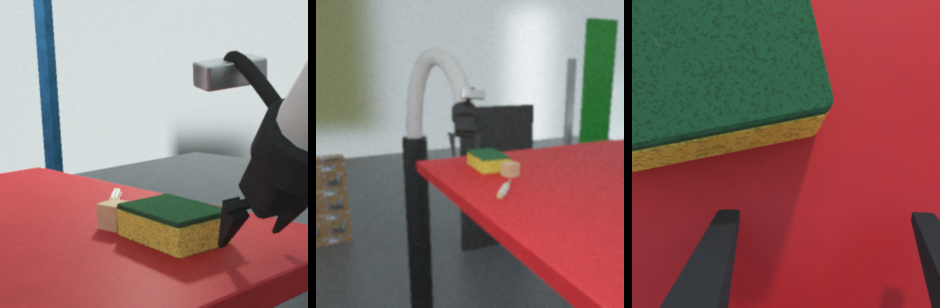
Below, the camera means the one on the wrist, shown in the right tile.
If you measured straight from the sponge near [687, 55] to the point at [655, 158] with a ruler, what would you get? 35 millimeters.
If you measured straight from the point at [808, 215] to the point at [672, 116] with a ruler, what would you get? 62 millimeters.
If you measured straight from the point at [855, 149] to the point at [896, 155] with a ruler, what would you get? 16 millimeters.
If you measured straight from the point at [637, 38] to the point at [686, 67] with a ruler, what would you get? 16 millimeters.
